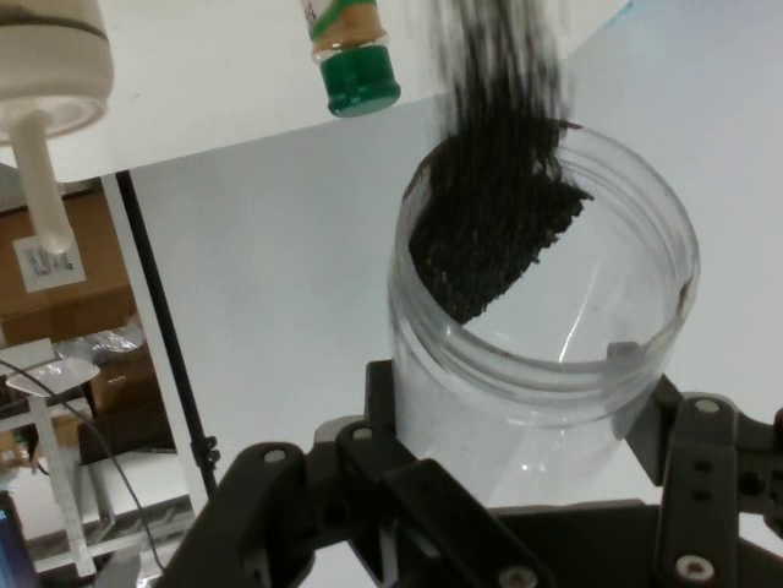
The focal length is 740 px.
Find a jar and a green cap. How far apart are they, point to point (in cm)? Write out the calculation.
Jar: pixel (349, 37), depth: about 33.8 cm
Green cap: pixel (360, 82), depth: about 33.8 cm
Offset across the image: about 2.1 cm
Depth offset = 33.8 - 33.8 = 0.0 cm
Total distance = sqrt(offset across the image^2 + depth offset^2) = sqrt(2.1^2 + 0.0^2) = 2.1 cm
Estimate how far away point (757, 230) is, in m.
0.97
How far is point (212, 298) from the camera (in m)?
1.10
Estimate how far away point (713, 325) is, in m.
1.00
